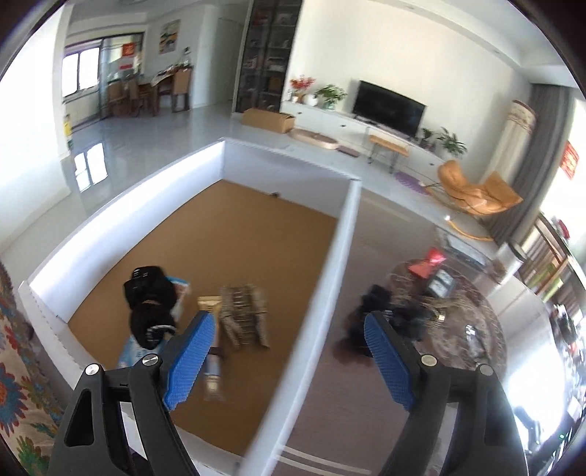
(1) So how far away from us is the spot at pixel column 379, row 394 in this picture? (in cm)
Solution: 22.2 cm.
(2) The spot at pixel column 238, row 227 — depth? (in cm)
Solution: 38.4 cm.
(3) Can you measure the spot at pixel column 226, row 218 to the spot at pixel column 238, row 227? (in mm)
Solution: 34 mm.
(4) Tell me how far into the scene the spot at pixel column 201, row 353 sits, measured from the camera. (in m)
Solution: 0.089 m.
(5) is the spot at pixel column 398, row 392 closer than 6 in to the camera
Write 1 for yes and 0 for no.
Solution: 1
